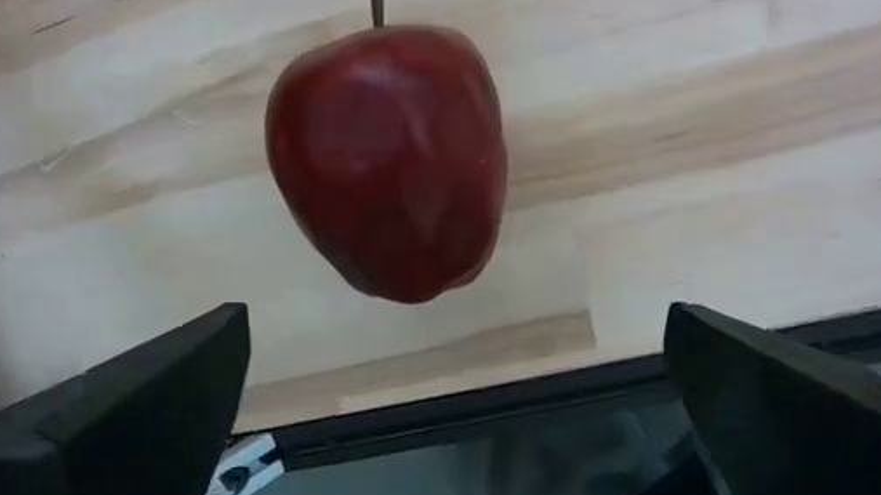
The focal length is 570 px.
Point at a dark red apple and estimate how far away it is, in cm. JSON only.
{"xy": [383, 112], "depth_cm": 13.4}
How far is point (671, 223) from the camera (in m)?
0.193
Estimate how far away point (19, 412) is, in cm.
6.5
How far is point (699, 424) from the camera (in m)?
0.097
